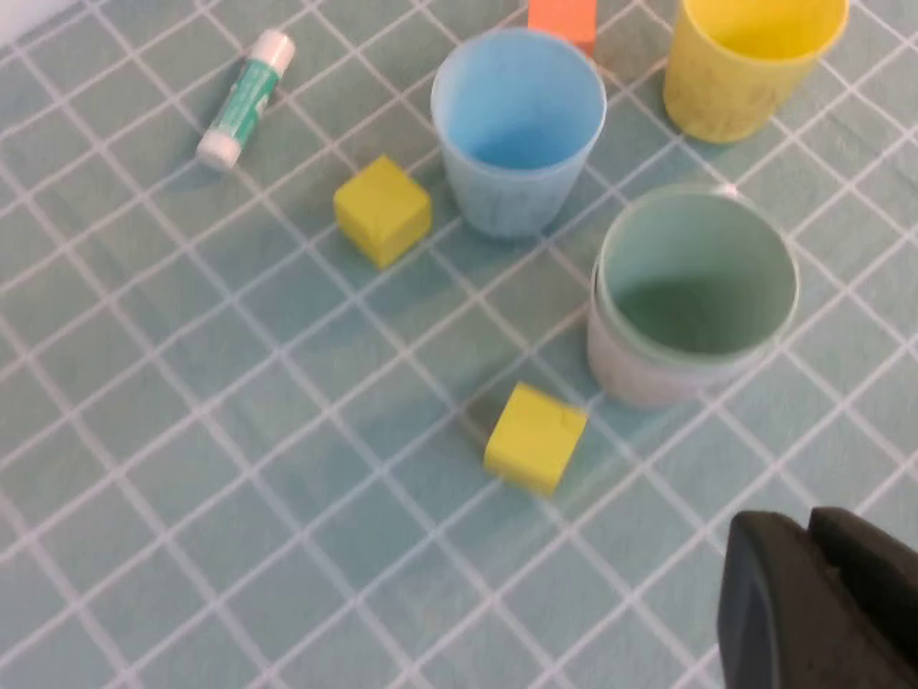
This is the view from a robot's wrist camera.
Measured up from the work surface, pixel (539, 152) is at 1.6cm.
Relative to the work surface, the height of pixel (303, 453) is 0.0cm.
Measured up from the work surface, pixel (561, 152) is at 2.9cm.
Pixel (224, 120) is 2.0cm above the work surface.
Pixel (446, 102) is 7.5cm above the work surface.
